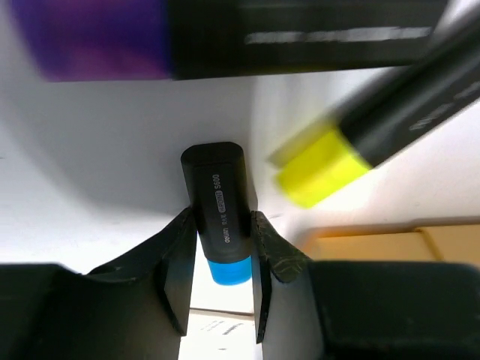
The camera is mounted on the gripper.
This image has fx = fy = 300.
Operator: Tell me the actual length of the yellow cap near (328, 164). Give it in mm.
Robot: Around 32 millimeters
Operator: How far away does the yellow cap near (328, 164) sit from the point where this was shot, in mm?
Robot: Around 108 millimeters
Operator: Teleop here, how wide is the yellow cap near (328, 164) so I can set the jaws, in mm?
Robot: Around 21 millimeters
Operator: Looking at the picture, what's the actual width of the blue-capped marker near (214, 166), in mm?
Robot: Around 24 millimeters
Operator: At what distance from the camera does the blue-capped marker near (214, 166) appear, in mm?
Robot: Around 111 millimeters
